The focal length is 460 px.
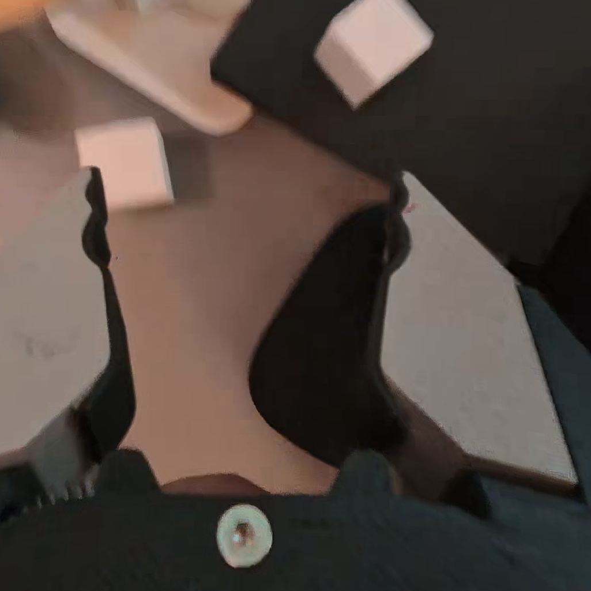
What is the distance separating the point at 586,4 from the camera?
1.130 feet

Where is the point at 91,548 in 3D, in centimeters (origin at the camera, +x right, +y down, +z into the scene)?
(-2.2, 2.6, 5.2)

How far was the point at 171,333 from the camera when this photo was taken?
33.4cm

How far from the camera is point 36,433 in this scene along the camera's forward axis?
0.210 feet

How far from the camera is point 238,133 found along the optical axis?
325 mm

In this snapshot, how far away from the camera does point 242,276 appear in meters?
0.34

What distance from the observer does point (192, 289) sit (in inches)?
13.08

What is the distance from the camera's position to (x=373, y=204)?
0.34 m

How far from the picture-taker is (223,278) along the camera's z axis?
336mm

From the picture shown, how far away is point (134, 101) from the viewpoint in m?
0.31
